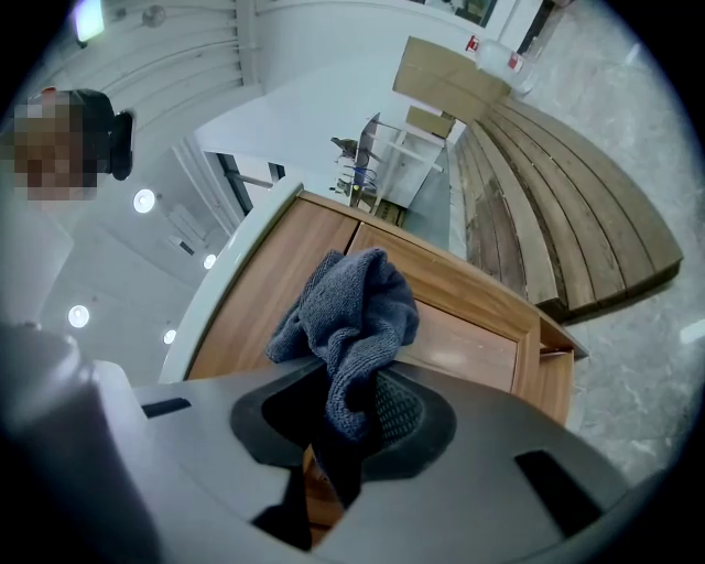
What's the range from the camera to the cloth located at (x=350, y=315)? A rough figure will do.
4 inches.
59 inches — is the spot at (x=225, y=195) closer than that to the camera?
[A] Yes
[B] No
B
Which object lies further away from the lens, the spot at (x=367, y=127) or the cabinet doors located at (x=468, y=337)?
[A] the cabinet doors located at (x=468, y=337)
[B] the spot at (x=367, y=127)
B
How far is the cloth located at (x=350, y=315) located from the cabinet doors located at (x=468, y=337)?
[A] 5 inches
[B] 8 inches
A
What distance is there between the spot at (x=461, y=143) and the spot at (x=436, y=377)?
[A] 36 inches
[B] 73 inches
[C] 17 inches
B
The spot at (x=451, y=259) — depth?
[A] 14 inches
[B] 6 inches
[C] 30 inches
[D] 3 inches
B
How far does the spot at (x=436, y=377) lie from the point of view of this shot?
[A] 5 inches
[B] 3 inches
B
